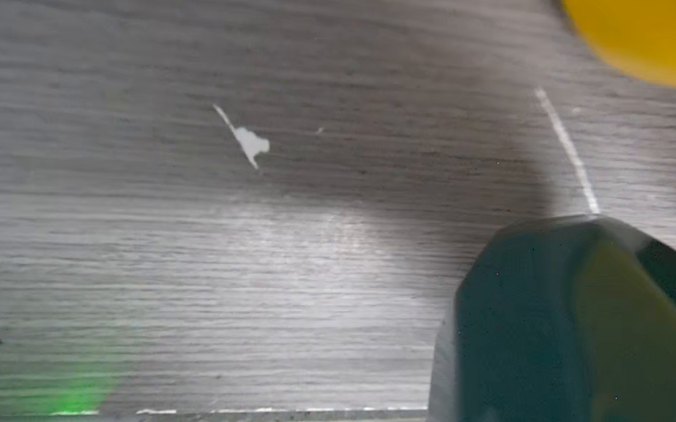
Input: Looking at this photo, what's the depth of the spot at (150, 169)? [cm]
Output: I'd say 16.8 centimeters.
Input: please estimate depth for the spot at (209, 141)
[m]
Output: Close to 0.165 meters.
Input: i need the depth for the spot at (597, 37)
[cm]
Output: Looks like 13.7 centimeters.
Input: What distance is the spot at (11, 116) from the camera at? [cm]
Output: Somewhere near 16.3 centimeters.
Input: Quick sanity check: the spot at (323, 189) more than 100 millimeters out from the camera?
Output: Yes
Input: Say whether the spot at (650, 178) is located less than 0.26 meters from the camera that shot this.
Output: Yes
